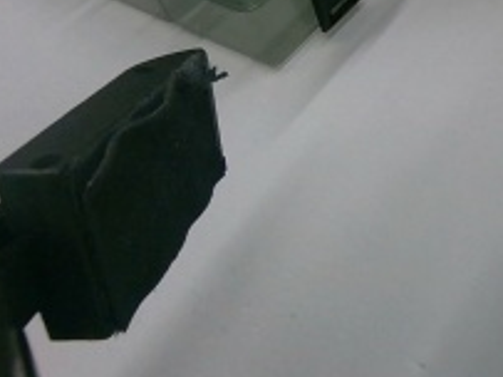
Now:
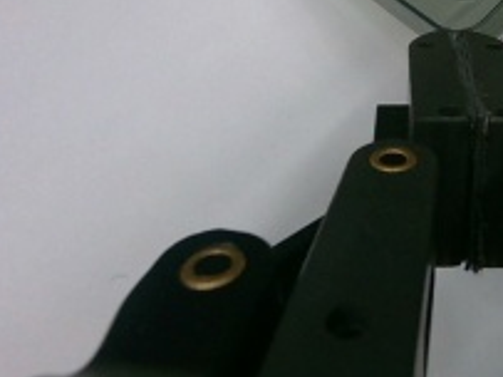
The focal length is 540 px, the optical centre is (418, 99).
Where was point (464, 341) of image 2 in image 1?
[50, 72]
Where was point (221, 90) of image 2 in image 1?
out of view
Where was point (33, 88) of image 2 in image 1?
out of view
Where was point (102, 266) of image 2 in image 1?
out of view
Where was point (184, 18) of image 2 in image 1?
out of view
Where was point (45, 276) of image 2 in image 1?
out of view
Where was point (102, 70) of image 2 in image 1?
out of view
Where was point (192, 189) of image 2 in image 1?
out of view
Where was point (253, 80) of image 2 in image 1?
out of view
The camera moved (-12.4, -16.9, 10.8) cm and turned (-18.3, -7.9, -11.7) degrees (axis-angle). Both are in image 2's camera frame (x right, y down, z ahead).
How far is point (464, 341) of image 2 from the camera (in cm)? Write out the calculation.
Same point in image 1: (50, 72)
Lens distortion: small
Without the rotation = (50, 72) rotated by (18.3, 7.9, 11.7) degrees = (154, -169)
Shift in y = -169 − 341 = -510 px
Pixels from centre = -169 − 99 = -268 px
Depth = (focal length × move down − pixels from centre × move ahead) / shift = (540 × (-16.9) − (-268) × 10.8) / (-510) = (-9126 − (-2894.4)) / (-510) = -6231.6 / (-510) = 12.2 cm
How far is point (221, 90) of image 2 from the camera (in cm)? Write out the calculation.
Same point in image 1: out of view, so can't triangulate
Depth by eye ≈ 15.5 cm
